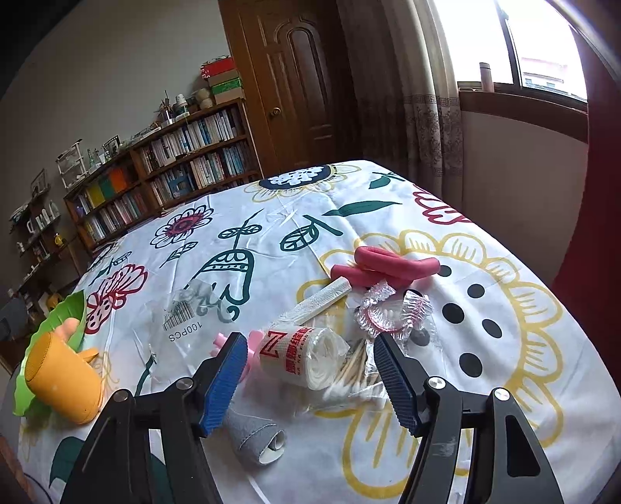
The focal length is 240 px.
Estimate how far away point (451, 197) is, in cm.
113.1
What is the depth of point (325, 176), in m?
0.454
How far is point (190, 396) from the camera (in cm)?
6.7
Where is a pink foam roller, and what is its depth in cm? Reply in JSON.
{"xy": [384, 261], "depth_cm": 19.3}
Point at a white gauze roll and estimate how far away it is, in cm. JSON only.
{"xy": [307, 358], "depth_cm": 12.2}
